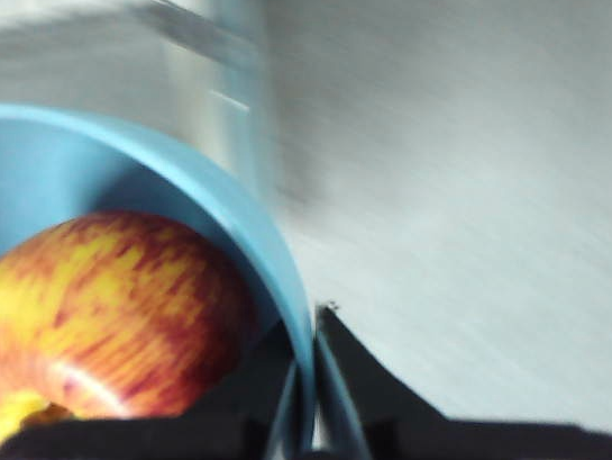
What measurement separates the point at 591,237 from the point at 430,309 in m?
0.079

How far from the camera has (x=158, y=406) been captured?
10.6 centimetres

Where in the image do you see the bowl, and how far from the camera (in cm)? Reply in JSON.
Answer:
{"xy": [226, 213], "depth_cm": 10.0}

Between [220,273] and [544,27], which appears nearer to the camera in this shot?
[220,273]

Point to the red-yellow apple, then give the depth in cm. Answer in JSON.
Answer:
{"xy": [91, 326], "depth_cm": 10.8}

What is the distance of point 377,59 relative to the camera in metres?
0.234

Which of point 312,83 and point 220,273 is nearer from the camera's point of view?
point 220,273

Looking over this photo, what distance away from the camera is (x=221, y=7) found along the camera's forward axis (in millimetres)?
249

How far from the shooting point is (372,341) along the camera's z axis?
263mm

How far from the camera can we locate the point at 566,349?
23.6 cm

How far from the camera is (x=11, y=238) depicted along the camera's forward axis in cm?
15.4

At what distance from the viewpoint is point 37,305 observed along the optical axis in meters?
0.109

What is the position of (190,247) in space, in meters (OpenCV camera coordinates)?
(-0.030, 0.005, 0.130)

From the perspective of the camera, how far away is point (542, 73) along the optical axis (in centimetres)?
21.7

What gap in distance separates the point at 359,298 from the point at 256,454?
0.198 metres

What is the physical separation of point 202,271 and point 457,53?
162 mm

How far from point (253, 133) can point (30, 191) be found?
128 millimetres

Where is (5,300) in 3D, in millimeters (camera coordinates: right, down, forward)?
(-65, 15, 111)

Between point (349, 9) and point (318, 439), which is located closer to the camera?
point (318, 439)
